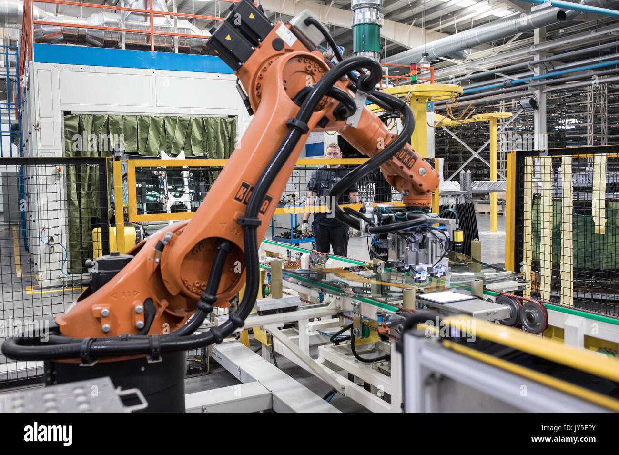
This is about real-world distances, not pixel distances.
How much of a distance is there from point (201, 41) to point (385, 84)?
4681 mm

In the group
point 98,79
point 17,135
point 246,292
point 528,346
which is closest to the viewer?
point 528,346

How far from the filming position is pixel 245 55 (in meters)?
2.47

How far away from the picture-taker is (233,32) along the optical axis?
245cm

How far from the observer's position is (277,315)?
3.03 m

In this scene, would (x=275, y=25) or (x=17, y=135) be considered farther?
(x=17, y=135)

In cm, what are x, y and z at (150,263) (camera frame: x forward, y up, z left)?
(224, -16, 70)

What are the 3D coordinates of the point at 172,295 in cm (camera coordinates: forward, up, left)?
(234, -31, 63)

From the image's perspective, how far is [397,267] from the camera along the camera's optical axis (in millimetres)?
3328

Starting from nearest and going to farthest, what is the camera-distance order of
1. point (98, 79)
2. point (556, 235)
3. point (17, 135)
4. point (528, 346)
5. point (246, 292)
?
1. point (528, 346)
2. point (246, 292)
3. point (556, 235)
4. point (98, 79)
5. point (17, 135)

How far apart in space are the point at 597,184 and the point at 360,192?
2.25 m

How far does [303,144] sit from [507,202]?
7.81 feet

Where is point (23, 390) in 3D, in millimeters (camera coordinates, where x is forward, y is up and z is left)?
(3719, -1196, 2097)

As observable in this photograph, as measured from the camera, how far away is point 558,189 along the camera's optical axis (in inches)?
257

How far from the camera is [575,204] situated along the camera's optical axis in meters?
5.60

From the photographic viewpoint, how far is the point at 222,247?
2.23 meters

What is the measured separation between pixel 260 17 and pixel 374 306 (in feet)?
5.20

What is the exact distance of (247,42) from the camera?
8.10 feet

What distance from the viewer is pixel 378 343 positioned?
350cm

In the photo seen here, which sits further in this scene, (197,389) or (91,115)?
(91,115)

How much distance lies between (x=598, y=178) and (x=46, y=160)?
14.2 ft

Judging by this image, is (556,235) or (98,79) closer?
(556,235)

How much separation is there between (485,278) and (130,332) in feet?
7.13
